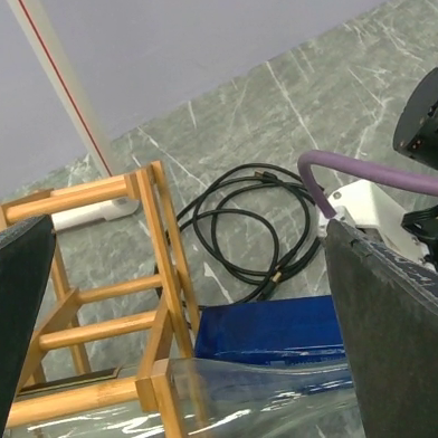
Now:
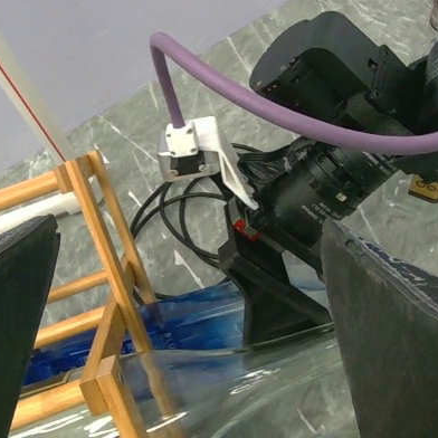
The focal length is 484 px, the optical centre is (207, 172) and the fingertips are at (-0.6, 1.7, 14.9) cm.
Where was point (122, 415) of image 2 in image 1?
[170, 414]
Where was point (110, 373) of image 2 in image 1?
[164, 375]
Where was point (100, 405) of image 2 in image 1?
[151, 402]
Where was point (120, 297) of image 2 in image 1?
[171, 303]
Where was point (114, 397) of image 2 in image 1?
[165, 397]
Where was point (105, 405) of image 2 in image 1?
[156, 403]
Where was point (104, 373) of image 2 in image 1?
[159, 374]
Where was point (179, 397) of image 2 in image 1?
[214, 405]
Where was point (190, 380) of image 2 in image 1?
[230, 389]
